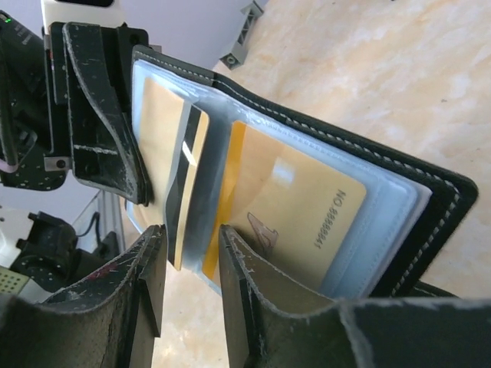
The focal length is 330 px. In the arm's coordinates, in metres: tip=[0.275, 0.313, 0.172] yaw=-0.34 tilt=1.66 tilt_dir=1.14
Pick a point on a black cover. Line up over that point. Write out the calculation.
Black cover: at (454, 189)
Going straight down, the gripper lands at: (200, 238)
Gap right in the picture ≈ 0.090 m
Gap up in the picture ≈ -0.033 m (as if seen from straight overhead; perspective puts the point's pixel above the landing spot)
Picture right, in the arm's axes = (cos(yaw), sin(yaw)) = (cos(-0.34), sin(-0.34)) = (0.943, -0.333)
Picture up, in the arm's axes = (-sin(yaw), cos(yaw)) = (0.333, 0.943)
Move = gap right × picture right + gap up × picture up = 0.090 × (0.943, -0.333) + (-0.033) × (0.333, 0.943) = (0.074, -0.061) m
Goal = tip + move = (0.275, 0.313) + (0.074, -0.061) = (0.349, 0.252) m
Length of the move = √(0.074² + (-0.061)²) = 0.096 m
Already lined up (within 0.02 m)? 0.096 ≥ 0.02, so no
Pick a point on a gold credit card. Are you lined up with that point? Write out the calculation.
Gold credit card: at (291, 201)
Going straight down, the gripper lands at: (200, 238)
Gap right in the picture ≈ 0.048 m
Gap up in the picture ≈ -0.012 m (as if seen from straight overhead; perspective puts the point's pixel above the landing spot)
Picture right, in the arm's axes = (cos(yaw), sin(yaw)) = (cos(-0.34), sin(-0.34)) = (0.943, -0.333)
Picture up, in the arm's axes = (-sin(yaw), cos(yaw)) = (0.333, 0.943)
Move = gap right × picture right + gap up × picture up = 0.048 × (0.943, -0.333) + (-0.012) × (0.333, 0.943) = (0.041, -0.027) m
Goal = tip + move = (0.275, 0.313) + (0.041, -0.027) = (0.316, 0.286) m
Length of the move = √(0.041² + (-0.027)²) = 0.049 m
Lined up (within 0.02 m)? 0.049 ≥ 0.02, so no
